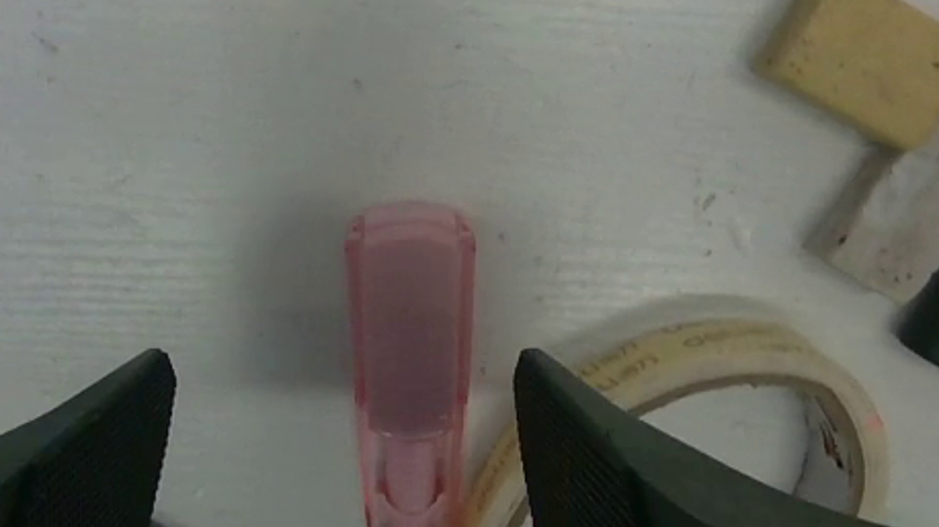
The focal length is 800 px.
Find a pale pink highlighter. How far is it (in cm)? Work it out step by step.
Pixel: (406, 376)
Endpoints: (355, 388), (470, 382)
Apparent size = sqrt((470 - 355)**2 + (388 - 382)**2) = 115 px
Actual size ~ 2.5 cm
Depth = focal length * actual size / apparent size = 800 * 2.5 / 115 = 17.4 cm
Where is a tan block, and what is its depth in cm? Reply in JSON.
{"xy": [876, 54], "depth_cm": 14.7}
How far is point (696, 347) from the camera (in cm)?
16.6
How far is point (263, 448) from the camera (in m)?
0.19
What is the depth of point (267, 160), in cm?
16.8
